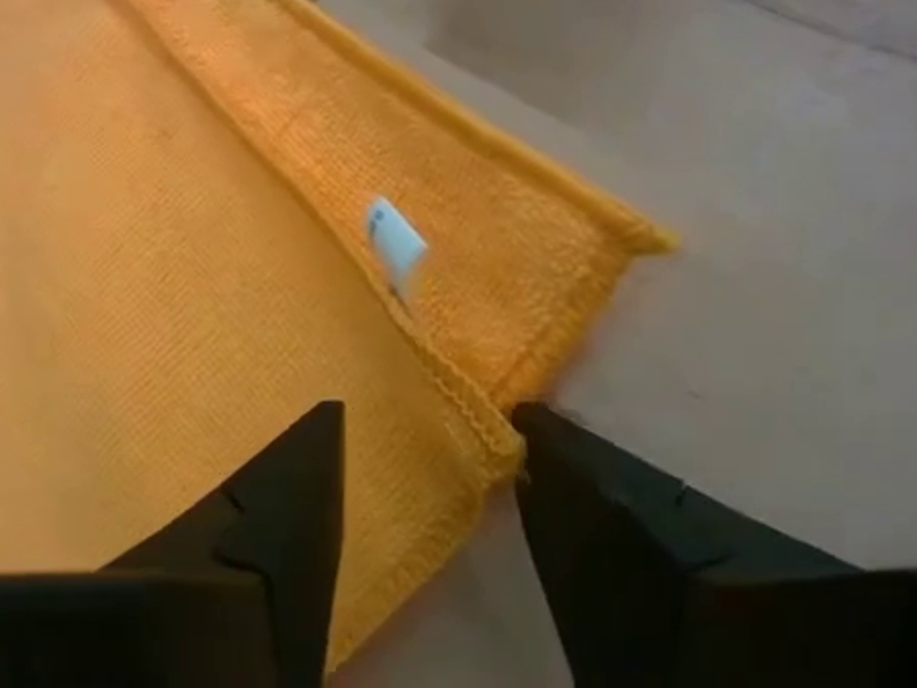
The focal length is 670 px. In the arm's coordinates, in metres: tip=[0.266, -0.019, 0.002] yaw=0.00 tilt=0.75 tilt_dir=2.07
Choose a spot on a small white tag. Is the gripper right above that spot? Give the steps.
Small white tag: at (394, 244)
Where the gripper would land: (456, 432)
Offset right in the image ≈ -0.012 m
Offset up in the image ≈ 0.036 m
Image right, in the arm's axes = (cos(yaw), sin(yaw)) = (cos(0.00), sin(0.00)) = (1.000, 0.000)
Image up, in the arm's axes = (-sin(yaw), cos(yaw)) = (0.000, 1.000)
Move = offset right · image right + offset up · image up = -0.012 · (1.000, 0.000) + 0.036 · (0.000, 1.000) = (-0.012, 0.036) m
Target = tip + move = (0.266, -0.019) + (-0.012, 0.036) = (0.254, 0.017) m
Length of the move = √((-0.012)² + 0.036²) = 0.038 m
Lined up (within 0.02 m)? 0.038 ≥ 0.02, so no
